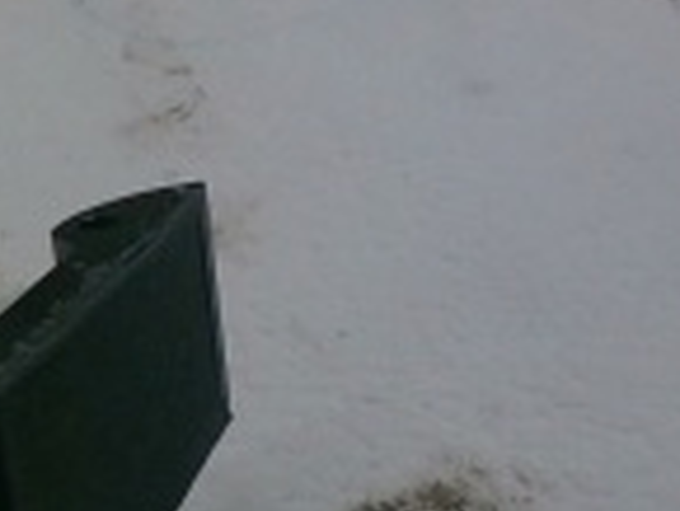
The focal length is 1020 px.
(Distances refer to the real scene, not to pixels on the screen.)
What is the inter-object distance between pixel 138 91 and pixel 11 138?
0.087 ft

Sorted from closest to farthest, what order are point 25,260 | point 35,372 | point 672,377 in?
point 35,372
point 672,377
point 25,260

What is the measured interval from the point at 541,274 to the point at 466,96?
0.055 m

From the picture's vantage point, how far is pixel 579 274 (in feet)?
0.562

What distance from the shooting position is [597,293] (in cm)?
16.8

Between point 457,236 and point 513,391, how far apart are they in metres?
0.037

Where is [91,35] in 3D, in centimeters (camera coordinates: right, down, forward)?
(-5.5, -5.0, 24.4)

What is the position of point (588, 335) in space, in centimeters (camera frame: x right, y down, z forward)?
(4.0, 1.3, 16.1)

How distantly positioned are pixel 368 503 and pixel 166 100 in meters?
0.110

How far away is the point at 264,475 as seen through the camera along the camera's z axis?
0.151 meters

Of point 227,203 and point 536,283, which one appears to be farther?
point 227,203

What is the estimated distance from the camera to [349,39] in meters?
0.233

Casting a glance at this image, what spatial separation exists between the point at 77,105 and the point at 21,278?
51 millimetres

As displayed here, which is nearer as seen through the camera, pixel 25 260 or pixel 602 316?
pixel 602 316

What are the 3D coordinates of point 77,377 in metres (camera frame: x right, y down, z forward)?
(-0.018, 0.009, 0.079)

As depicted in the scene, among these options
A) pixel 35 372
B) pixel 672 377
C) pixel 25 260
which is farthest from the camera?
pixel 25 260

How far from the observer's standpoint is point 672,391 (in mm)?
151

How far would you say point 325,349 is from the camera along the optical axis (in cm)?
16.6

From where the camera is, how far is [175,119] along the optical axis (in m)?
0.218

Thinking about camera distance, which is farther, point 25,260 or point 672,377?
point 25,260

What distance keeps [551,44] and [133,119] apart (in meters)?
0.091

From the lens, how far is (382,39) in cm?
23.2

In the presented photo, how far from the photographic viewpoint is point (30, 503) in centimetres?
7.2
